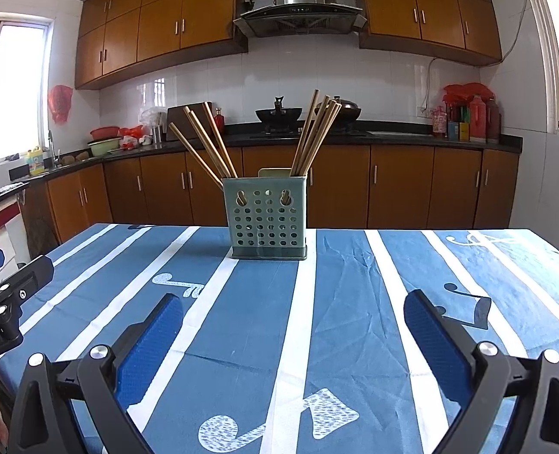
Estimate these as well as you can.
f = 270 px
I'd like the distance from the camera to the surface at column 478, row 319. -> I'd say 25.6 cm.
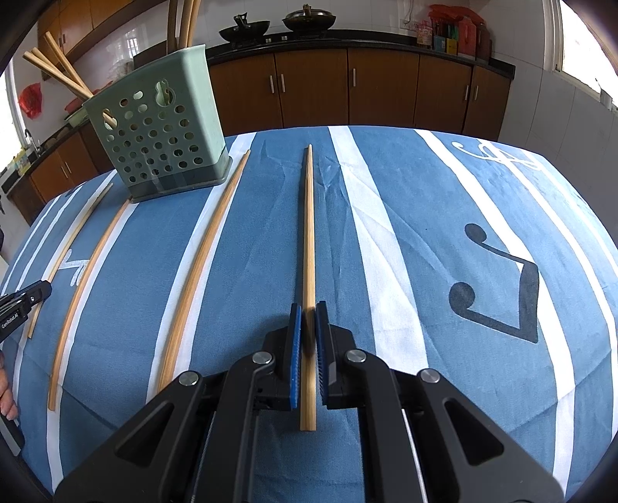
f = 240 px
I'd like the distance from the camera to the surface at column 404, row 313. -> I'd say 12.7 cm.
